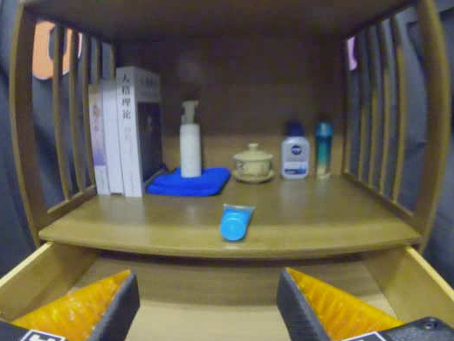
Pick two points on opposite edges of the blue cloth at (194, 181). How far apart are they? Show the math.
True span: about 14.8 cm
Opposite edges: (150, 183), (226, 181)
Span in the image = sqrt((226 - 150)^2 + (183 - 181)^2) = 76 px
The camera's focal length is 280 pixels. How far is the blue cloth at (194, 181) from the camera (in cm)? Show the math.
Distance from the camera = focal length * true span / span in the image = 280 * 14.8 / 76 = 54.5 cm
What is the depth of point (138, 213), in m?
0.428
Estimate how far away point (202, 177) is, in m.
0.573
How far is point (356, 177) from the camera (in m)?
0.543
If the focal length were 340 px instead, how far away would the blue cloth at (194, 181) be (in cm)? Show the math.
Distance from the camera = focal length * true span / span in the image = 340 * 14.8 / 76 = 66.2 cm
